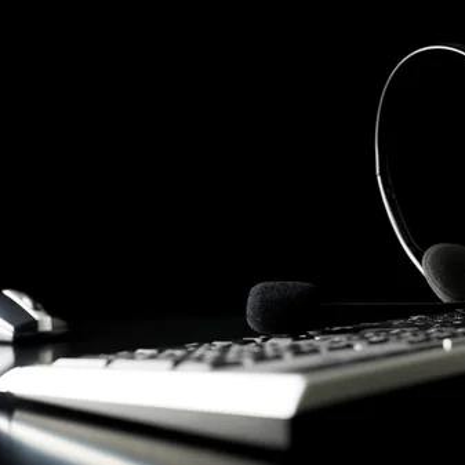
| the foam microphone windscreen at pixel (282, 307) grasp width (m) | 0.03 |
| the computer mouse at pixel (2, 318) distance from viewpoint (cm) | 80 |
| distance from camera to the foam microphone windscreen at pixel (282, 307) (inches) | 22 |
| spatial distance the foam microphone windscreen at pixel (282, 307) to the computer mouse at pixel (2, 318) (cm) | 32 |
